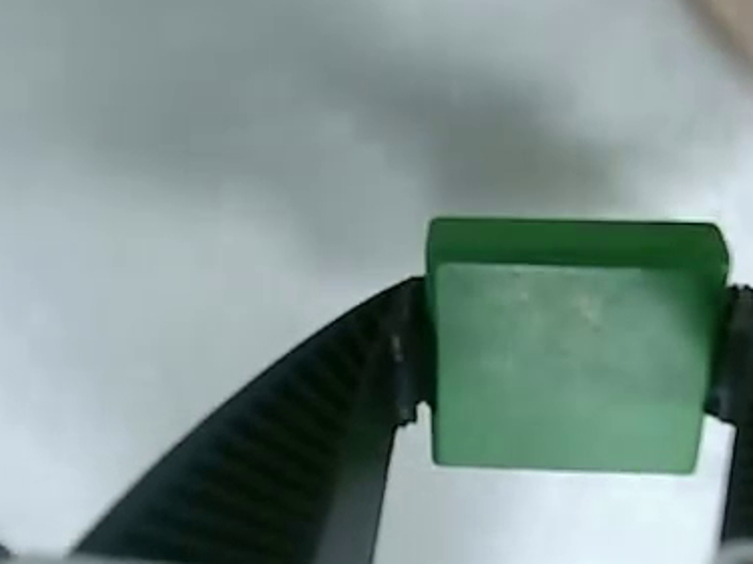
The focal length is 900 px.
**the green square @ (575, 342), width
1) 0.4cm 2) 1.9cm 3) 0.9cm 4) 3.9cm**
4

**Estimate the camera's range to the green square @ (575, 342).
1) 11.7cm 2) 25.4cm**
1

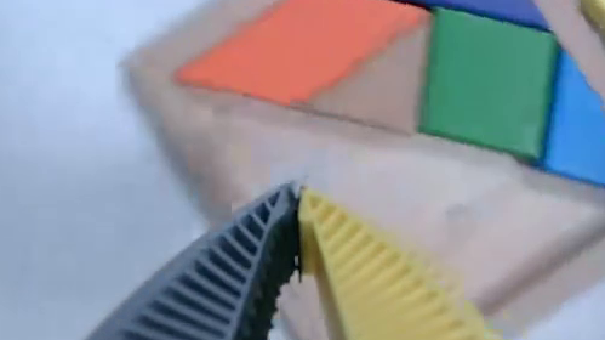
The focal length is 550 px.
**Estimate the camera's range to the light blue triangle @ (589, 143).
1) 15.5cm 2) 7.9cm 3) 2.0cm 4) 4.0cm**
1

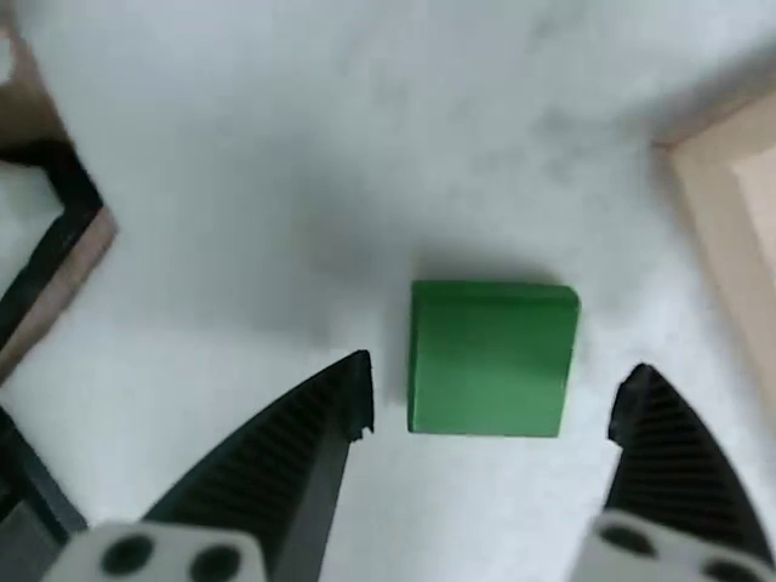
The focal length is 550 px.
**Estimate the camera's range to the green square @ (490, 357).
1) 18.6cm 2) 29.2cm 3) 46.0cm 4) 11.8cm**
4

